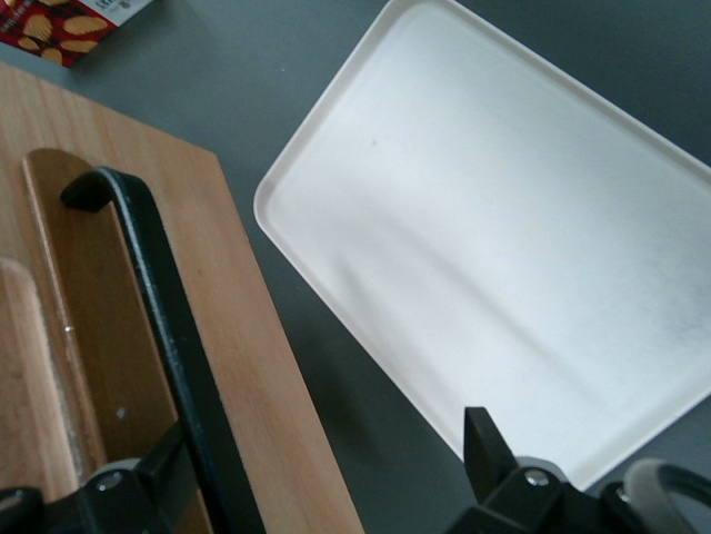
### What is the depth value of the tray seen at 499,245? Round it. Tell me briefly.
Its depth is about 34 centimeters.

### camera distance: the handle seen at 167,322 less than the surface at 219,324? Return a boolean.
True

